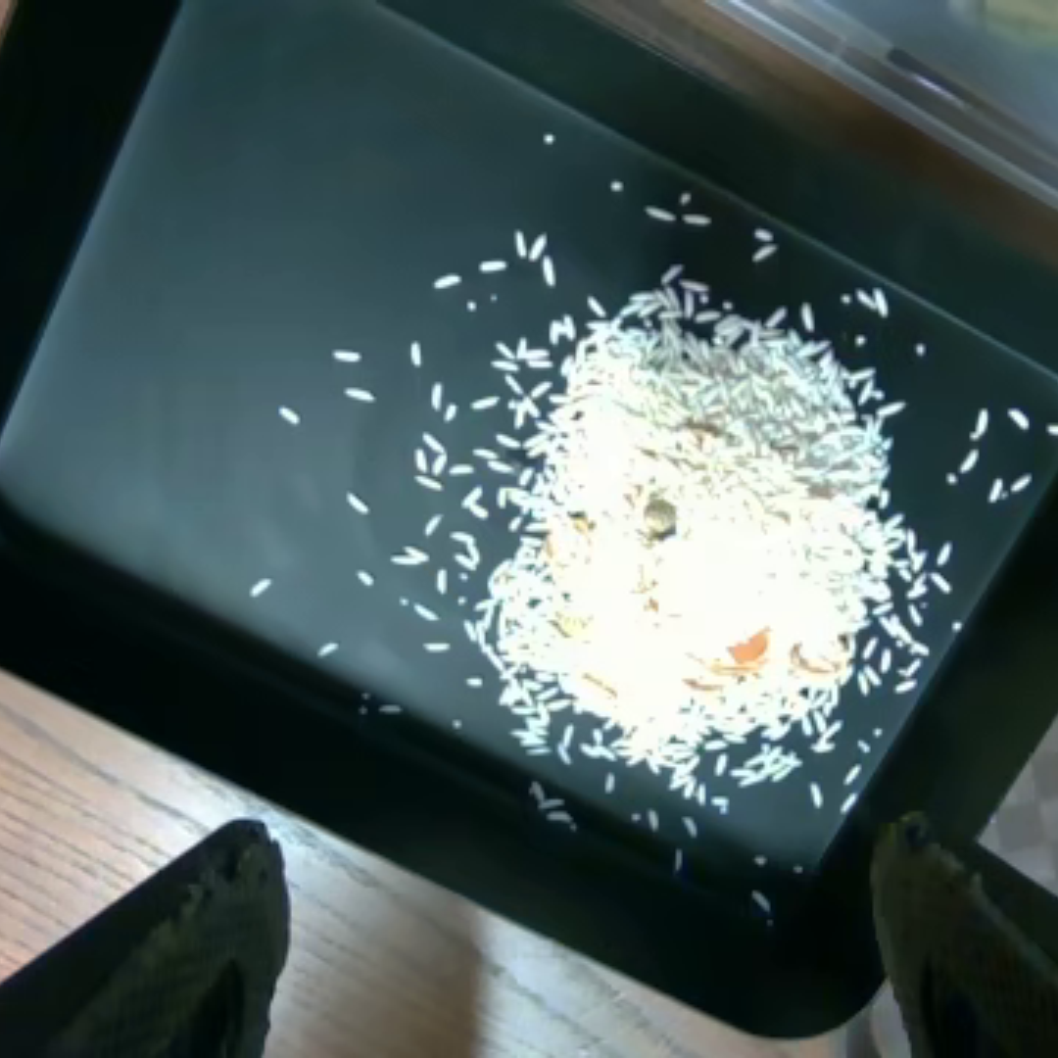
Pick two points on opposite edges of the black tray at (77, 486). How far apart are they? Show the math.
Actual span ≈ 18.8 cm
Opposite edges: (319, 821), (691, 77)
Apparent span = √((691 − 319)² + (821 − 77)²) = 832 px
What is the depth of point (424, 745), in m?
0.260
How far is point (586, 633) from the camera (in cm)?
25.1
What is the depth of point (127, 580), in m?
0.255
